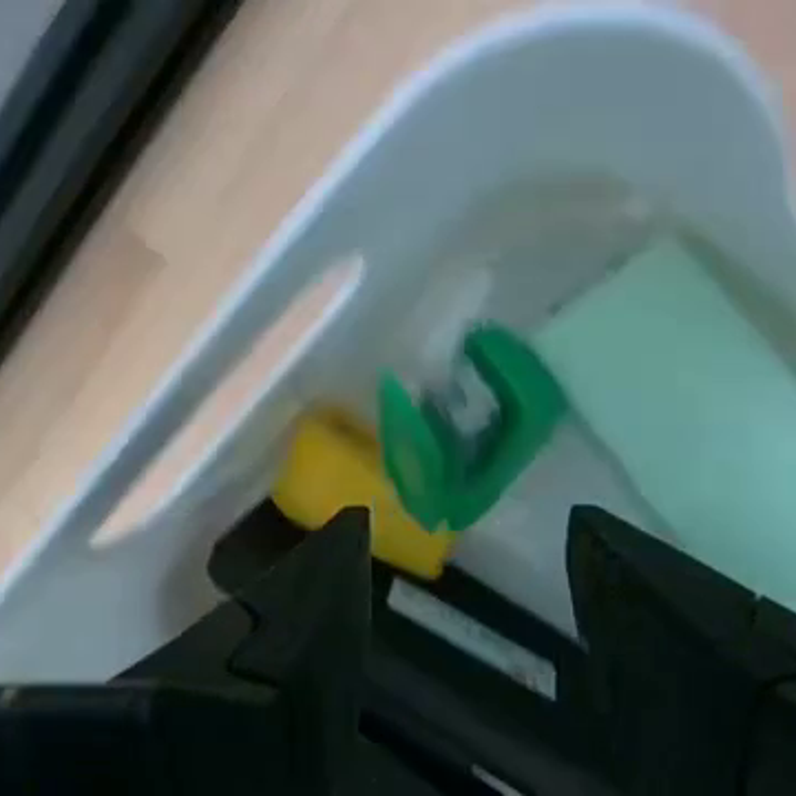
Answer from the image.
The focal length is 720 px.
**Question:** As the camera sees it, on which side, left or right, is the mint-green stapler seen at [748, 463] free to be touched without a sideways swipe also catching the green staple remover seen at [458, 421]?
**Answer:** Right

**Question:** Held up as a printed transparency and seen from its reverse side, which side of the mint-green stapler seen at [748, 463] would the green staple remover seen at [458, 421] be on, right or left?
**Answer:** Right

